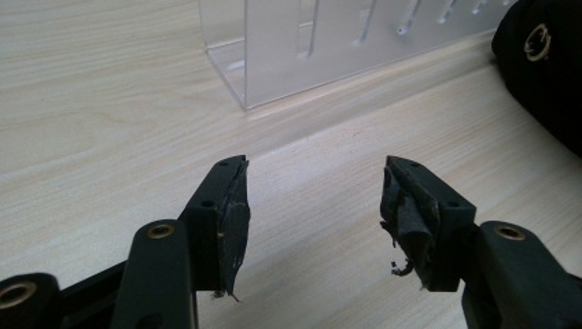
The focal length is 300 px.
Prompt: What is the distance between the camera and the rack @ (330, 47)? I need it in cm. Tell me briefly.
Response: Along the camera's viewing axis, the rack @ (330, 47) is 17.4 cm out.

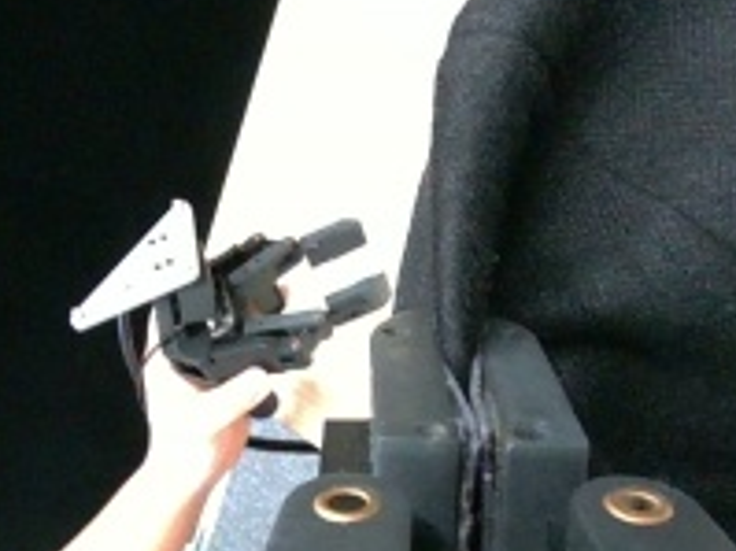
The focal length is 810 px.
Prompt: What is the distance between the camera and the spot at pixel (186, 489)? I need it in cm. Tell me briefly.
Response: Along the camera's viewing axis, the spot at pixel (186, 489) is 50.6 cm out.

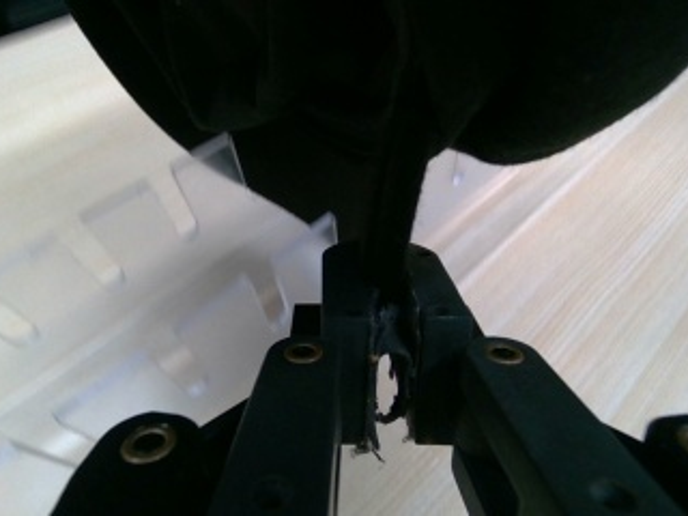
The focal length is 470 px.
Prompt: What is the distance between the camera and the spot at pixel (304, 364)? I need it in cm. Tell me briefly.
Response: Along the camera's viewing axis, the spot at pixel (304, 364) is 7.1 cm out.

